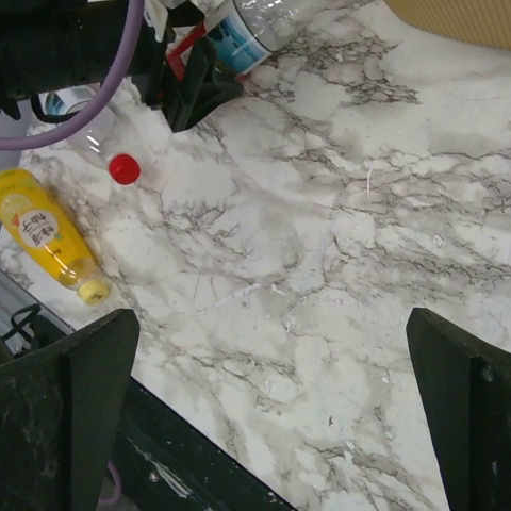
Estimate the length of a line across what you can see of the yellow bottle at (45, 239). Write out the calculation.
True size ~ 6.1 cm
Opposite edges: (29, 253), (69, 220)
Size in pixels = sqrt((69 - 29)**2 + (253 - 220)**2) = 52 px
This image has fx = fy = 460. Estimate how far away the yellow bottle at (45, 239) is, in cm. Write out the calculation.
Depth = focal length * true size / size in pixels = 460 * 6.1 / 52 = 54.0 cm
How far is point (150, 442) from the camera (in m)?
0.520
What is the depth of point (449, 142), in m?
0.369
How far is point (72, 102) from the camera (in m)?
0.524
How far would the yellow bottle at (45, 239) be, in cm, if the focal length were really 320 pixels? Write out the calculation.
Depth = focal length * true size / size in pixels = 320 * 6.1 / 52 = 37.5 cm
